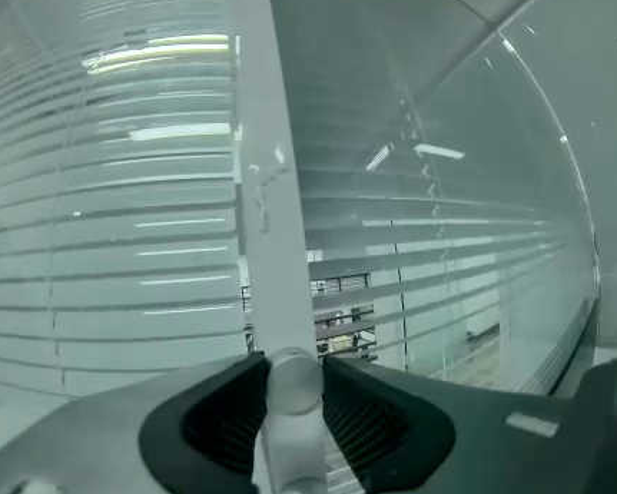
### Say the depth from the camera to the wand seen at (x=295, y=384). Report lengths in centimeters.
Roughly 9.5 cm from the viewpoint.

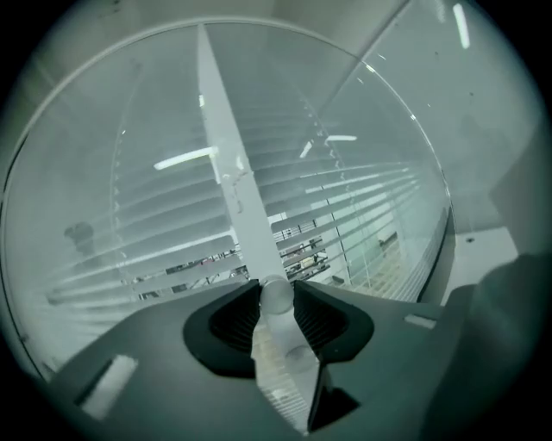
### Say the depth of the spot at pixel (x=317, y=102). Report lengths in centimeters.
Roughly 22.1 cm from the viewpoint.

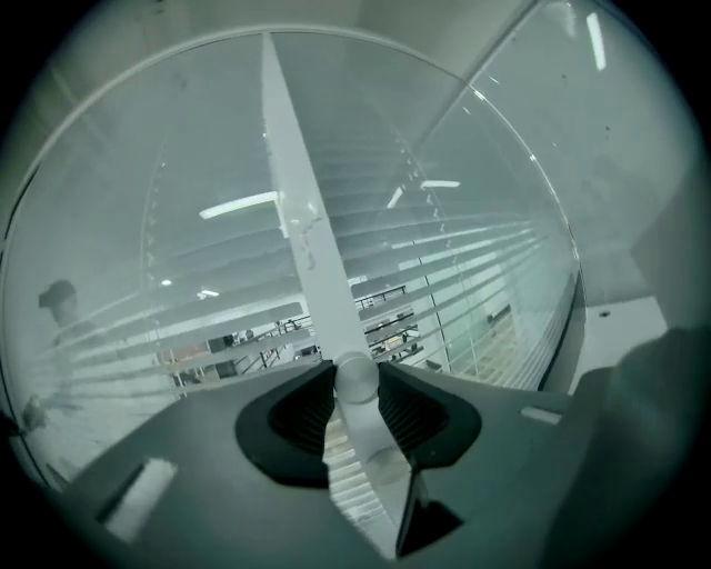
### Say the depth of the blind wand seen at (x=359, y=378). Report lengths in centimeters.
Roughly 9.7 cm from the viewpoint.

